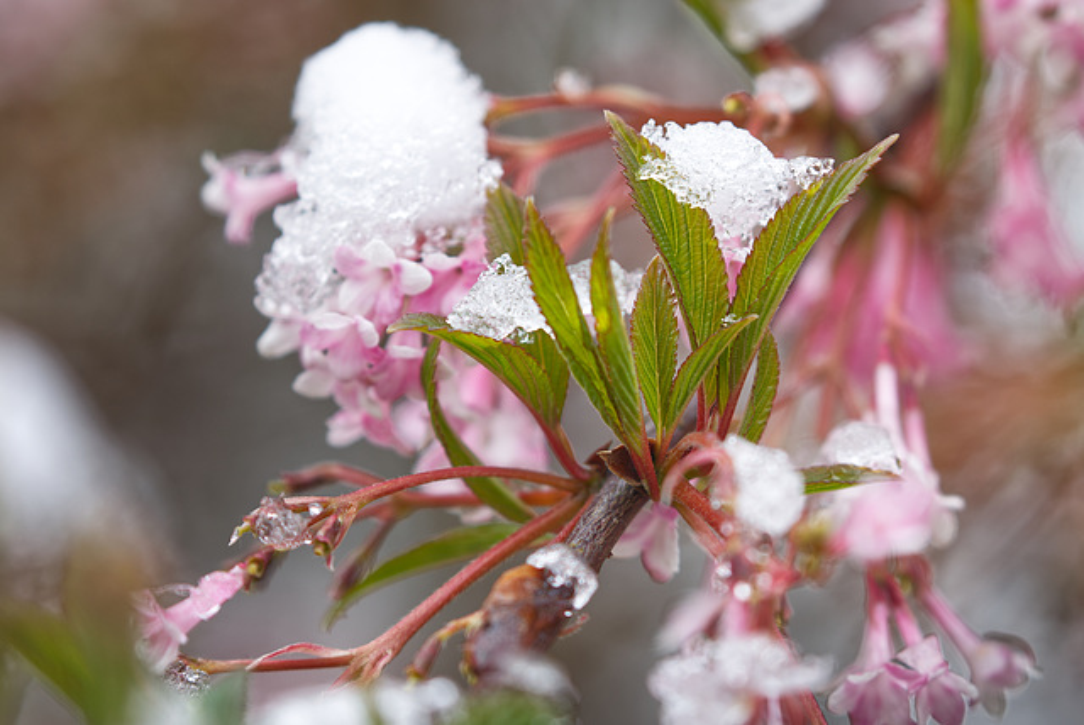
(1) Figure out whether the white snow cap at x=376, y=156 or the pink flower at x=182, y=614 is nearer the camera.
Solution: The pink flower is in front.
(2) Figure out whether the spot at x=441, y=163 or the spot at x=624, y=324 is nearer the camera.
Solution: The spot at x=624, y=324 is in front.
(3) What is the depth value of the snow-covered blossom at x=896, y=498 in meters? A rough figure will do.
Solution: 0.16 m or so.
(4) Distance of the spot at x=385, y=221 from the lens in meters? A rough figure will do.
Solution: About 0.16 m from the camera.
